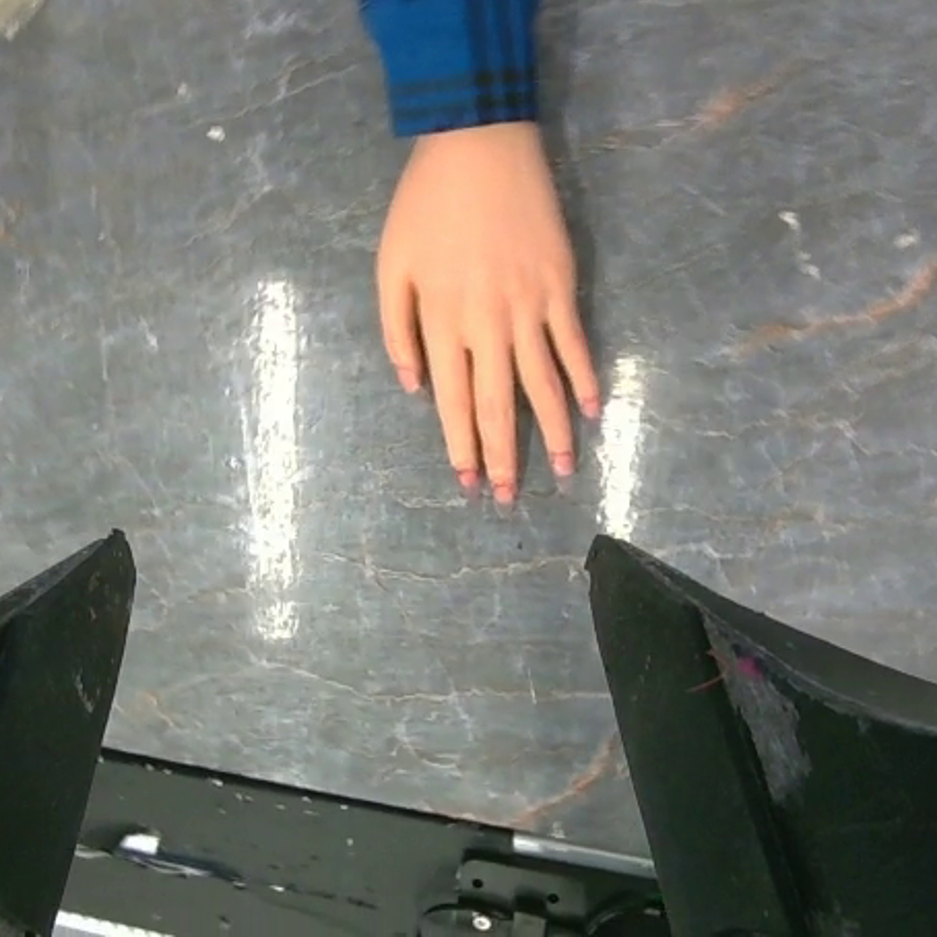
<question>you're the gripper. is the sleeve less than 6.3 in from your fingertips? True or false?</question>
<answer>False.</answer>
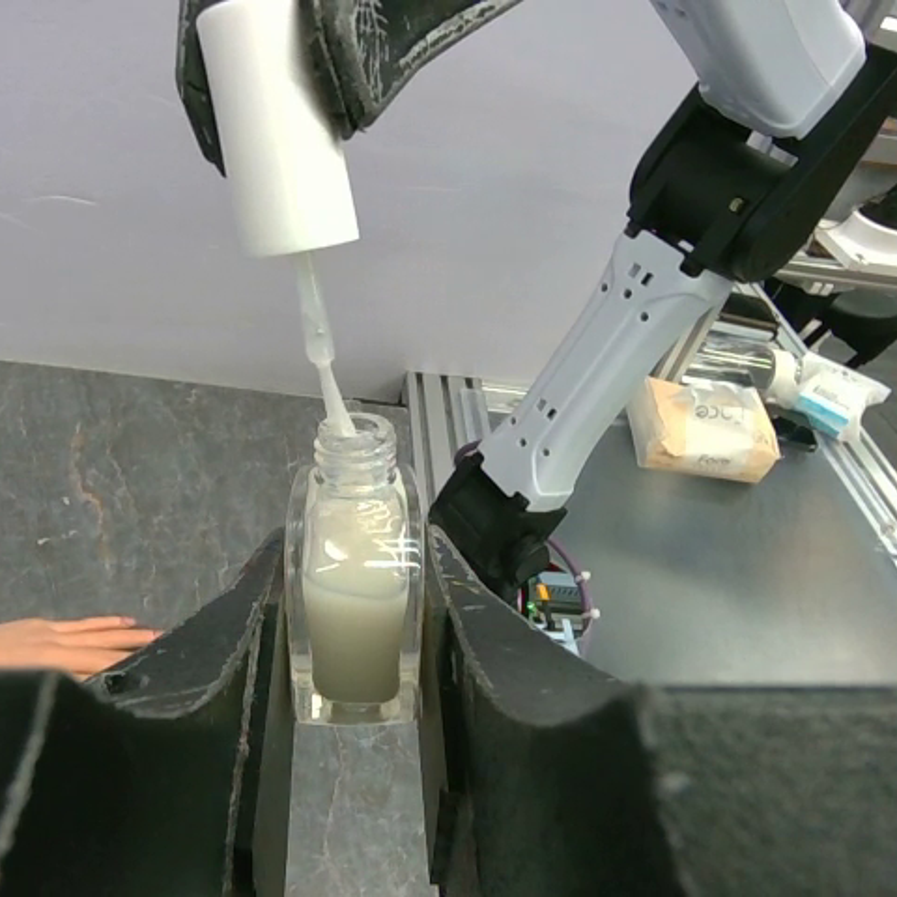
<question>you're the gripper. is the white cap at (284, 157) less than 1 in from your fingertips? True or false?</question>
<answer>False.</answer>
